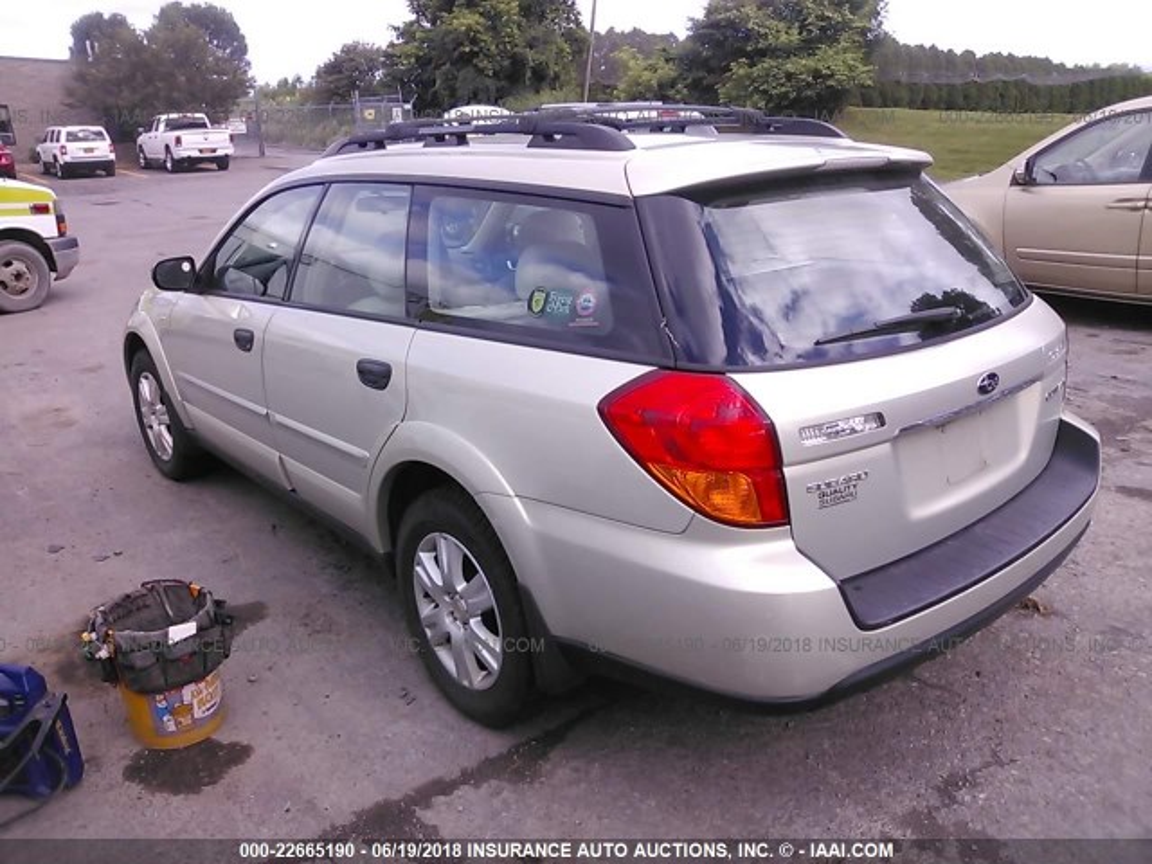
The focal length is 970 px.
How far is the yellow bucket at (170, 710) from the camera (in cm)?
289.3
